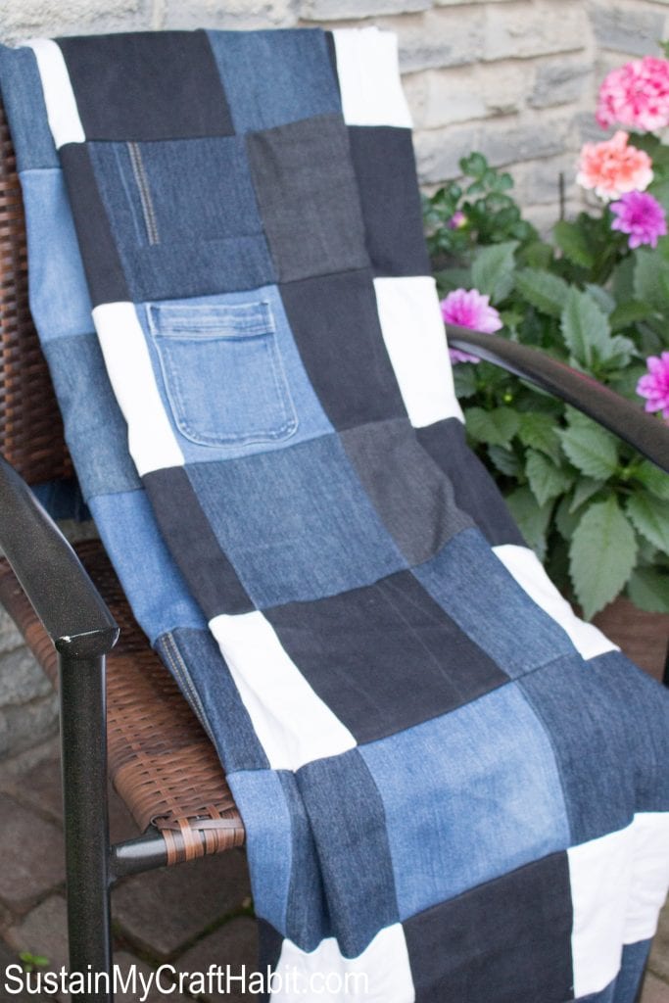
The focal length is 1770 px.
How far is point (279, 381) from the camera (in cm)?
181.1
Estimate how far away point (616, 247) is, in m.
2.234
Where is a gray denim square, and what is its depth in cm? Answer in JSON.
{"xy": [309, 197], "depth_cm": 185.8}
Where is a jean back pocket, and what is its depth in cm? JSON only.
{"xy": [222, 373], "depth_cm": 178.1}
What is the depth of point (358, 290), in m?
1.877
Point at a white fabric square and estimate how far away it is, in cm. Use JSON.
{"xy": [135, 387], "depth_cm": 171.2}
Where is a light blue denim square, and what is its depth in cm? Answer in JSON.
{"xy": [468, 797], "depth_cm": 153.8}
